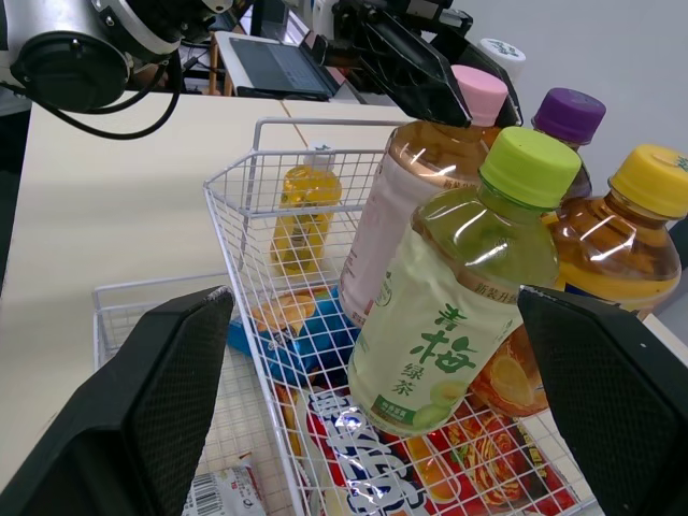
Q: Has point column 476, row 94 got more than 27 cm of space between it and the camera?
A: no
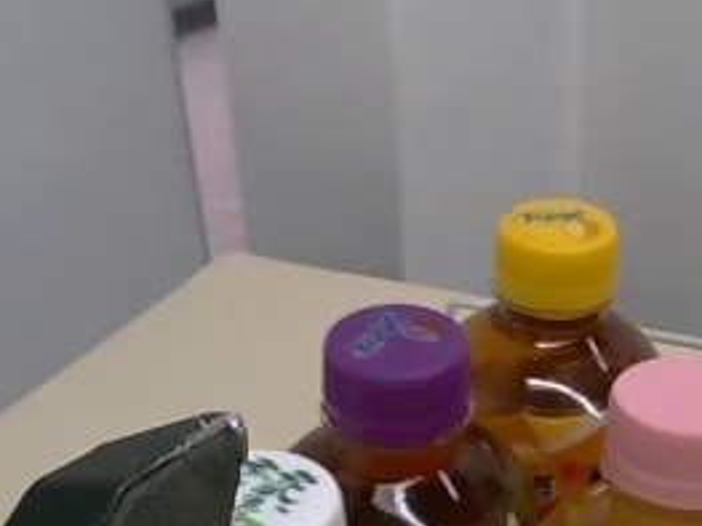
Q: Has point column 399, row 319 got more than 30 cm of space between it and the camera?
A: no
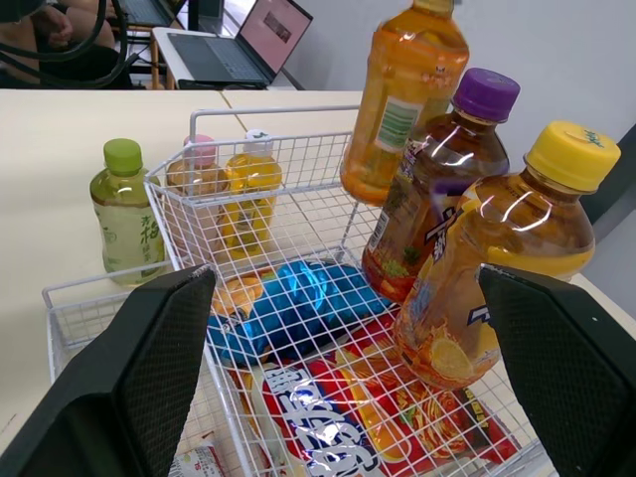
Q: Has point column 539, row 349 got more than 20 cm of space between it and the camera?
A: no
